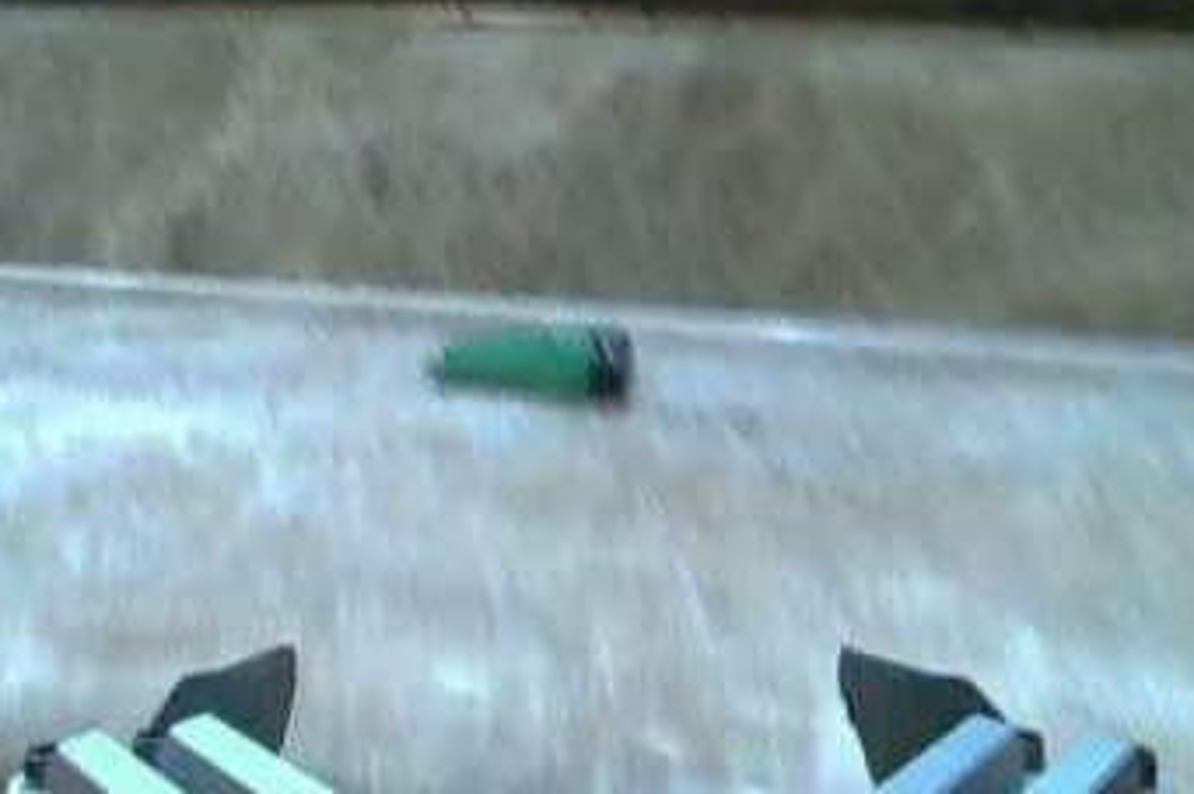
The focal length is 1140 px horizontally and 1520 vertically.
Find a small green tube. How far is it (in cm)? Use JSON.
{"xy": [526, 362], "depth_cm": 54.7}
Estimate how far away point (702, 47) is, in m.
0.624
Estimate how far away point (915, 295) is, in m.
0.611
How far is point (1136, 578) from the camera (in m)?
0.390
